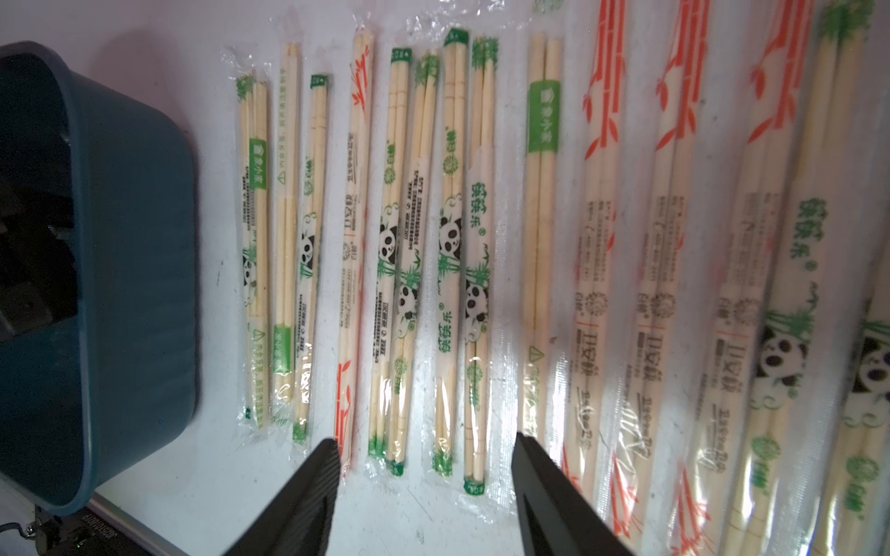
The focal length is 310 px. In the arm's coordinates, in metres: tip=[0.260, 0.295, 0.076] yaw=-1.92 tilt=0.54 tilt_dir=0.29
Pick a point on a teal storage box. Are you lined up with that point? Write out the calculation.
Teal storage box: pixel (97, 373)
Spot straight below the gripper: (477, 384)
Error right in the picture ~ -0.189 m
Error up in the picture ~ 0.001 m
Picture right, in the arm's axes = (cos(yaw), sin(yaw)) = (cos(-1.92), sin(-1.92)) = (-0.342, -0.940)
Picture up, in the arm's axes = (-sin(yaw), cos(yaw)) = (0.940, -0.342)
Move = error right * picture right + error up * picture up = -0.189 * (-0.342, -0.940) + 0.001 * (0.940, -0.342) = (0.066, 0.177) m
Target = tip + move = (0.260, 0.295) + (0.066, 0.177) = (0.326, 0.472) m
Distance to move = sqrt(0.066**2 + 0.177**2) = 0.189 m
Lined up (within 0.02 m)? 0.189 >= 0.02, so no
